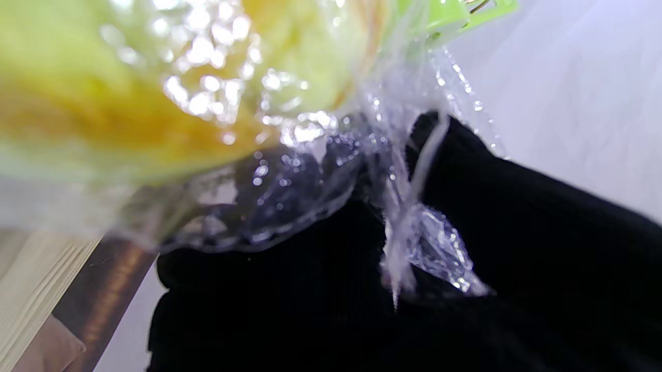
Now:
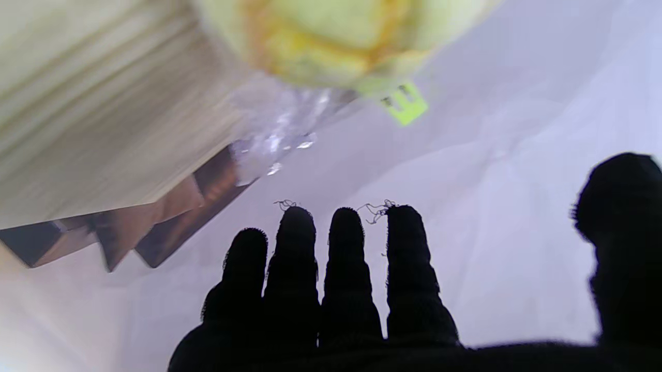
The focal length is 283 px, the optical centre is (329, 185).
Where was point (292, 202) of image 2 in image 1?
hidden
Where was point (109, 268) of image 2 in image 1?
out of view
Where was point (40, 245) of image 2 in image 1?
out of view
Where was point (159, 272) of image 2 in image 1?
out of view
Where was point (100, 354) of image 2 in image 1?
out of view
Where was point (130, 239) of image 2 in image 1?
out of view
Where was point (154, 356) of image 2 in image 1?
out of view
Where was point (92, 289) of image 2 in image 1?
out of view
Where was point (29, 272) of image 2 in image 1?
out of view
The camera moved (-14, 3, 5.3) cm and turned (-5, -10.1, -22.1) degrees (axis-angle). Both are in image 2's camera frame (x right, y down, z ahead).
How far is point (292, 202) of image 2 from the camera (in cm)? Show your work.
Same point in image 1: hidden, so can't triangulate
Depth by eye: about 37.8 cm
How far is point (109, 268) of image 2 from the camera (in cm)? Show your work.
Same point in image 1: out of view, so can't triangulate
Depth by eye: about 40.6 cm
